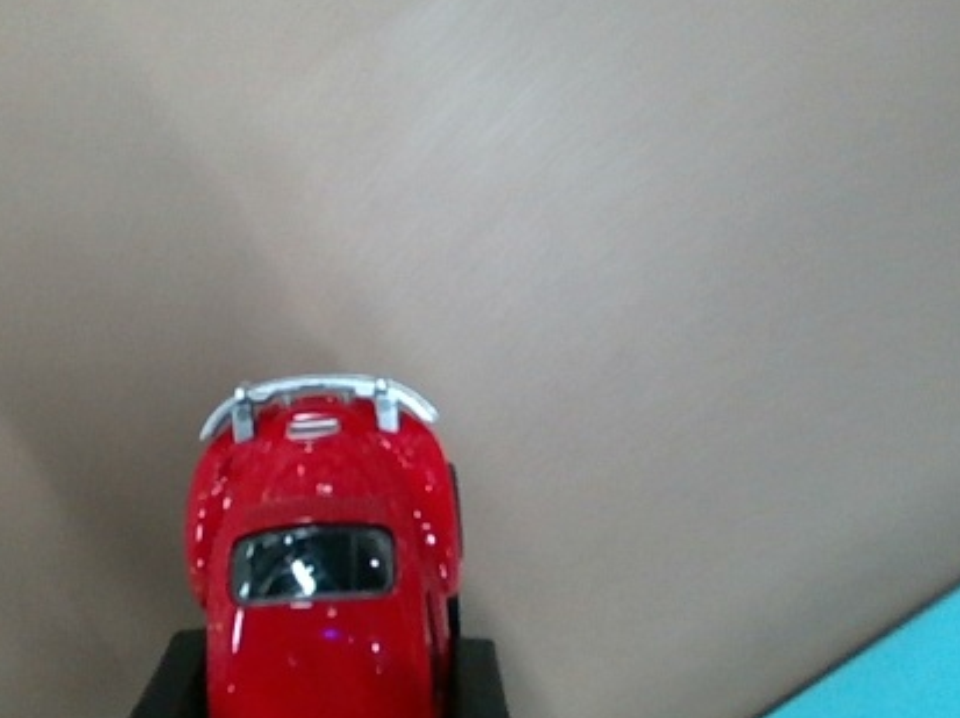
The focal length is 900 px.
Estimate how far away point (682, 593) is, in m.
0.21
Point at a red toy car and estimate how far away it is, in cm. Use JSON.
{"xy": [324, 517], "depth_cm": 13.6}
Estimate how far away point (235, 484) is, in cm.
14.9
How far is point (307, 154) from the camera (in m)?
0.19
